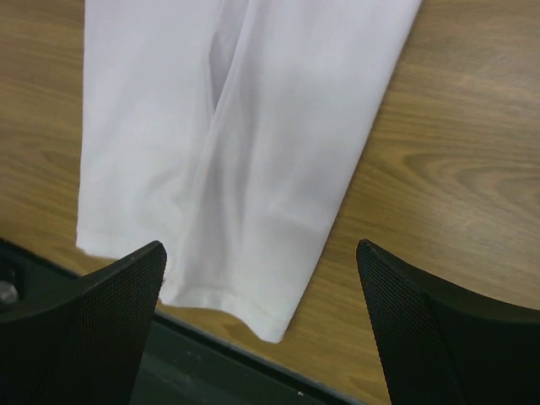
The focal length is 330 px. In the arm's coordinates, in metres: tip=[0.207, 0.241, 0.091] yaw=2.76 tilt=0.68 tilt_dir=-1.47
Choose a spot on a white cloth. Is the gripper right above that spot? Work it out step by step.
White cloth: pixel (229, 113)
Where the gripper would land: (303, 203)
Gap right in the image ≈ -0.049 m
Gap up in the image ≈ 0.058 m
Image right, in the arm's axes = (cos(yaw), sin(yaw)) = (cos(2.76), sin(2.76)) = (-0.928, 0.372)
Image up, in the arm's axes = (-sin(yaw), cos(yaw)) = (-0.372, -0.928)
Move = gap right × image right + gap up × image up = -0.049 × (-0.928, 0.372) + 0.058 × (-0.372, -0.928) = (0.024, -0.072) m
New position = tip + move = (0.207, 0.241) + (0.024, -0.072) = (0.231, 0.169) m
Length of the move = √(0.024² + (-0.072)²) = 0.076 m
Lined up (within 0.02 m)? 0.076 ≥ 0.02, so no
